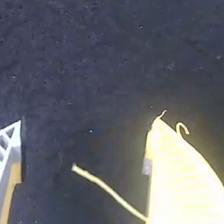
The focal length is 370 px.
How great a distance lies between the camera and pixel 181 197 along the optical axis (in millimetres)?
102

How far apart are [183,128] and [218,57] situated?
0.175 feet

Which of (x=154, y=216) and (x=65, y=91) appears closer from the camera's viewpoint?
(x=154, y=216)

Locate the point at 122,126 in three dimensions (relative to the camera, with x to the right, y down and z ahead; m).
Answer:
(0.005, 0.007, 0.196)

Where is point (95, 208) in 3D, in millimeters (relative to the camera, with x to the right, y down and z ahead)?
(-8, 44, 178)

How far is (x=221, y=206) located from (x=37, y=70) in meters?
0.126

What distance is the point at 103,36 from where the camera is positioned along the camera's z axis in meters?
0.215

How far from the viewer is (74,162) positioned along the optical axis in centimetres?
18.3

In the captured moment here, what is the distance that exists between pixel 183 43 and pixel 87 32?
5.6 centimetres

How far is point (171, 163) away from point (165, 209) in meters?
0.022

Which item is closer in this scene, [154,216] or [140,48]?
[154,216]

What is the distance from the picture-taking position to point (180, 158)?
0.392 ft

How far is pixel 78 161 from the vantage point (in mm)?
183

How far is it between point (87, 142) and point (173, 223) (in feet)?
0.327

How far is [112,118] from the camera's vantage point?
0.196 m

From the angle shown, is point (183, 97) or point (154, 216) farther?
point (183, 97)

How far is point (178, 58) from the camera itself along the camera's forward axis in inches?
8.61

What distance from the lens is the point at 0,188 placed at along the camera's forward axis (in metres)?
0.105

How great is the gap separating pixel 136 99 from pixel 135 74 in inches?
0.57

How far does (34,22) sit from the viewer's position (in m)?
0.208

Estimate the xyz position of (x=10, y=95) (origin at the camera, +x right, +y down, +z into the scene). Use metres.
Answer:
(-0.052, -0.008, 0.188)
